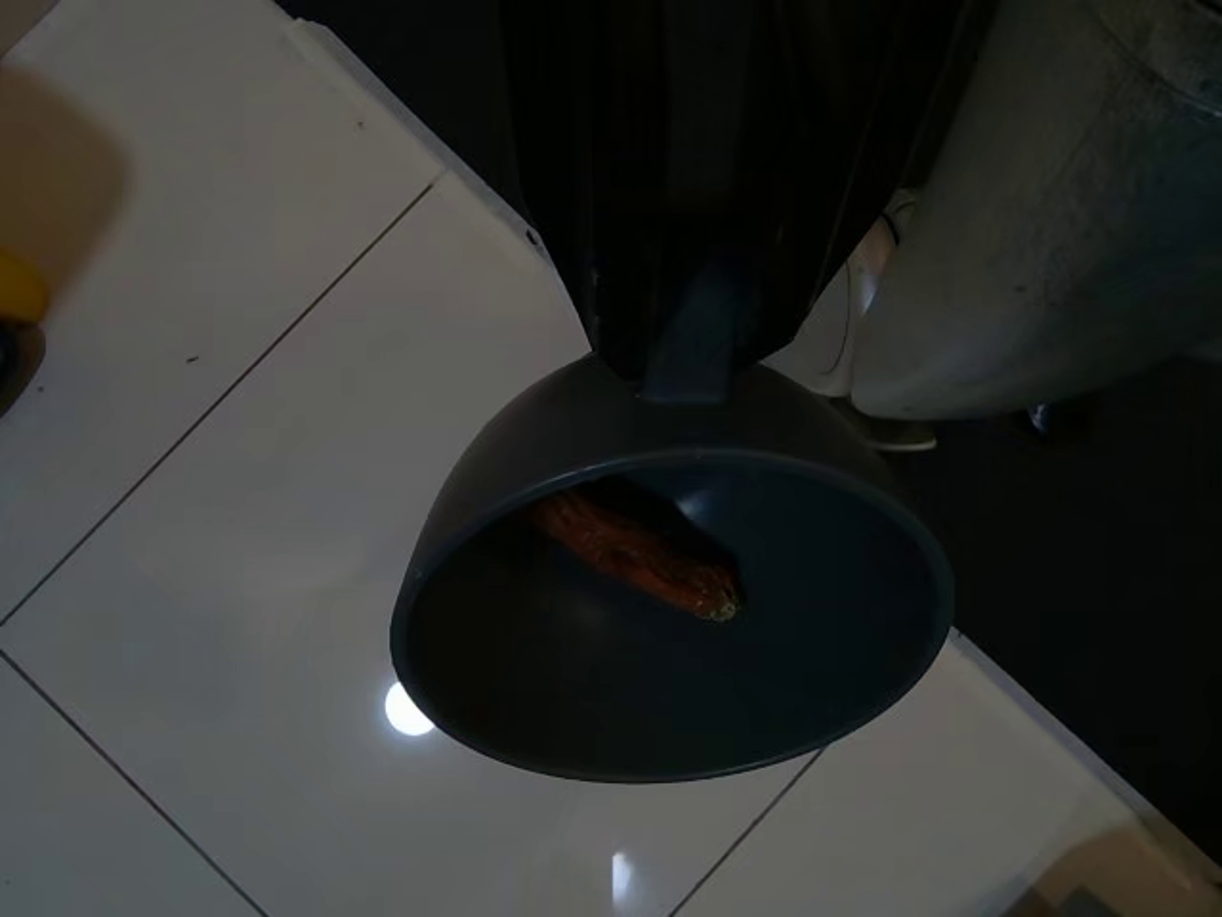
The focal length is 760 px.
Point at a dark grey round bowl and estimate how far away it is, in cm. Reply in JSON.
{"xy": [545, 663], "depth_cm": 18.9}
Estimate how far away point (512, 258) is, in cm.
59.2
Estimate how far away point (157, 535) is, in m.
0.620
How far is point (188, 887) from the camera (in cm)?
60.2
